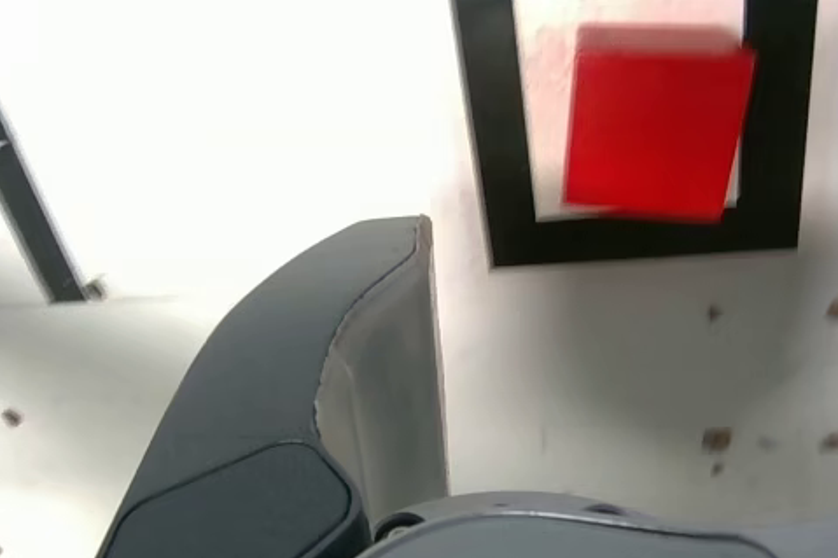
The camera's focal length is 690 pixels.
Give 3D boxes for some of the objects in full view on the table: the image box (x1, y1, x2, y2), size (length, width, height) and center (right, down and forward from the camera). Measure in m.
- red cube: [563, 24, 756, 222], [0.042, 0.040, 0.041], [0.061, -0.044, 0.182] m

